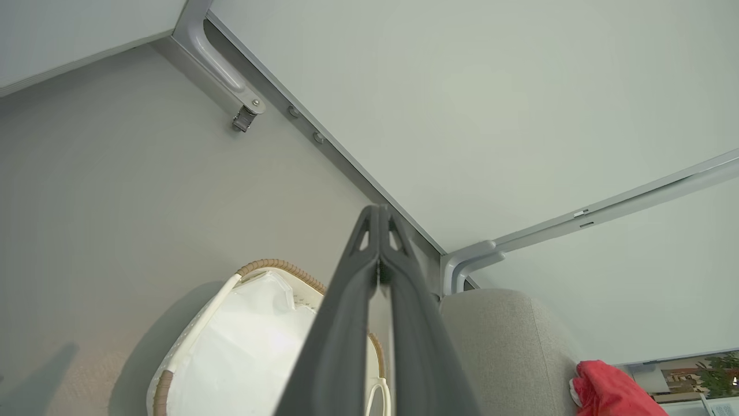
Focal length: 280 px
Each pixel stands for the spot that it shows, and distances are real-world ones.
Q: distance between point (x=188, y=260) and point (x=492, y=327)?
The distance is about 23.5 in.

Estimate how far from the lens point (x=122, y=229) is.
That's 15.7 in.

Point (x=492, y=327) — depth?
I'd say 23.3 in.

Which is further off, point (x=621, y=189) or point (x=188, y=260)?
Point (x=621, y=189) is the farther one.

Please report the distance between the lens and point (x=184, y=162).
Depth: 19.9 in.

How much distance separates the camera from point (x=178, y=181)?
19.1 in or so.

